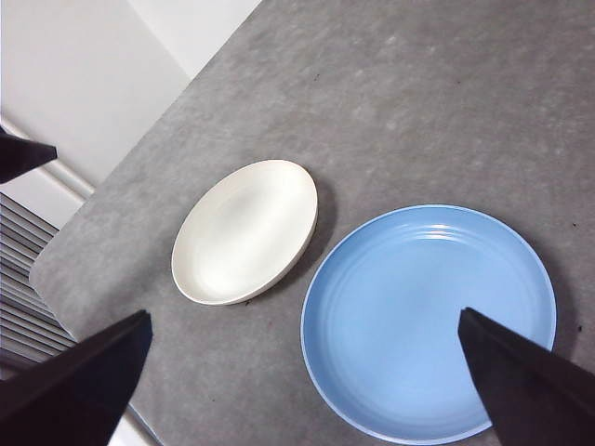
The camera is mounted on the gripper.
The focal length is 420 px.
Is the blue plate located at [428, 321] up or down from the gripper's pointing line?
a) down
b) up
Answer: a) down
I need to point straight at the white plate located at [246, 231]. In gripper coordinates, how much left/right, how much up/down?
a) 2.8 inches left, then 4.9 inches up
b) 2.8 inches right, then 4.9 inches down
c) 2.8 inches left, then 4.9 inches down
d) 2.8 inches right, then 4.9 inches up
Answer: c) 2.8 inches left, then 4.9 inches down
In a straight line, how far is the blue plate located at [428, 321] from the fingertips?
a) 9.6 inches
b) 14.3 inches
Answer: a) 9.6 inches
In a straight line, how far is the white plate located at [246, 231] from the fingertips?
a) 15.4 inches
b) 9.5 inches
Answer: a) 15.4 inches
